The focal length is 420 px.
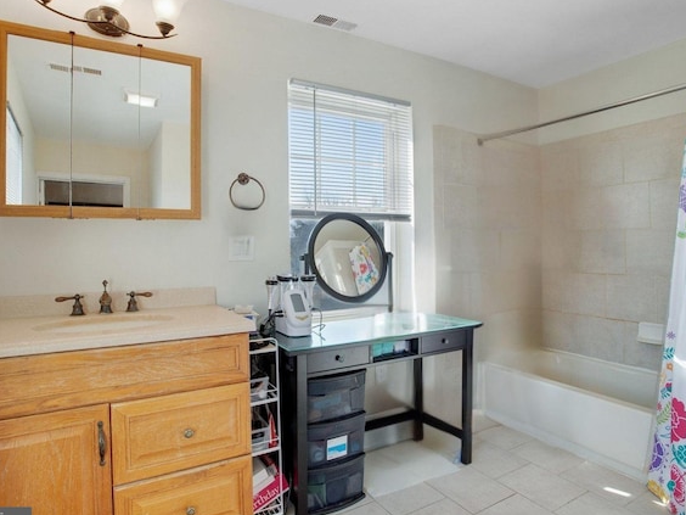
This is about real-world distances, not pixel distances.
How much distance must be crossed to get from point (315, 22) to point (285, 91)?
0.44 m

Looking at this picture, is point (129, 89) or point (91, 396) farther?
point (129, 89)

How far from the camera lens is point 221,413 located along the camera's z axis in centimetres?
154

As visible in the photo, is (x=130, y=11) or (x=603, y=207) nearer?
(x=130, y=11)

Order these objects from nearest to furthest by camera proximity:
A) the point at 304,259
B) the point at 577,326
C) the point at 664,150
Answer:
the point at 304,259 < the point at 664,150 < the point at 577,326

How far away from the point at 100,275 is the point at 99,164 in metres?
0.48

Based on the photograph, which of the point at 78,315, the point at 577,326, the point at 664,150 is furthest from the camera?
the point at 577,326

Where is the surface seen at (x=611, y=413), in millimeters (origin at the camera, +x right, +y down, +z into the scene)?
(1387, 805, 2276)

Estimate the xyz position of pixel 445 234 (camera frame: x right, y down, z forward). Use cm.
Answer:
(68, -16, 285)

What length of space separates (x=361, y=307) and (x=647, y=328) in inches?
74.0

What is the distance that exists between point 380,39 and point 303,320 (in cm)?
178

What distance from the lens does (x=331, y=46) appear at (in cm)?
240

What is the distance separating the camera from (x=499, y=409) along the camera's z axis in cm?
289

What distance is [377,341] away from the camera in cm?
192

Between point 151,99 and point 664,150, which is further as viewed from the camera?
point 664,150

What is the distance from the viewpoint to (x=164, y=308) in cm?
191

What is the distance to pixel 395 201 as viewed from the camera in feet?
8.78

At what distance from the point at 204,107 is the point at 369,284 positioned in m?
1.32

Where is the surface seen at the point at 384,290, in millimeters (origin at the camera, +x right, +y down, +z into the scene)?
(255, 200, 2619)

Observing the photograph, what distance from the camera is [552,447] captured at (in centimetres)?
252

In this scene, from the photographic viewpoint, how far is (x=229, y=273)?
2.09 meters

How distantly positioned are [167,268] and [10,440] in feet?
2.92

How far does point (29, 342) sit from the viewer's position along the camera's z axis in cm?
122
